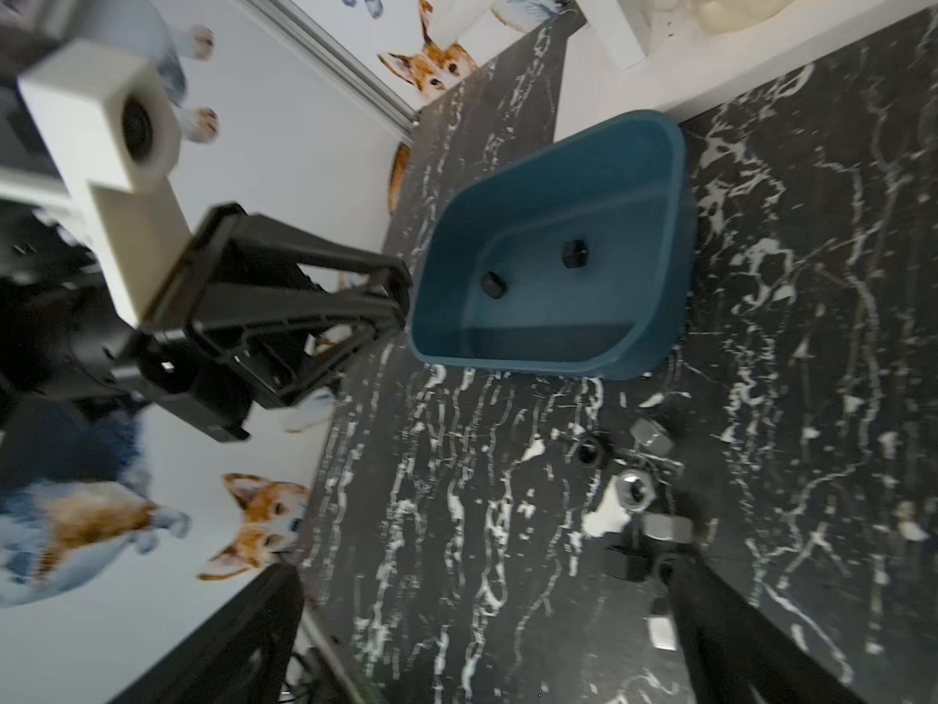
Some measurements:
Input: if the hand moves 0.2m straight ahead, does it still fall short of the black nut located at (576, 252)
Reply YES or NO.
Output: YES
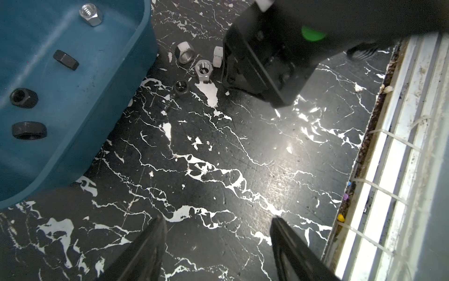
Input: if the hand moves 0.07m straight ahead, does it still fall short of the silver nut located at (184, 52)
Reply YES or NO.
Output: YES
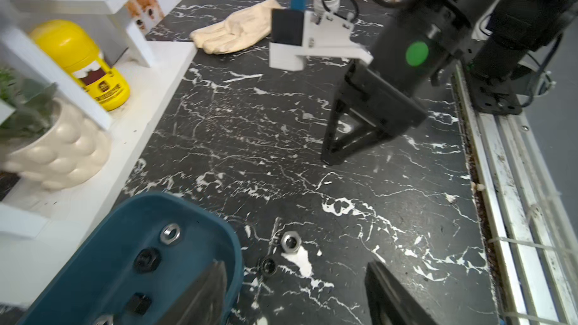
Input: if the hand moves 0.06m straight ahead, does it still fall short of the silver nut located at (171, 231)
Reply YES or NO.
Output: YES
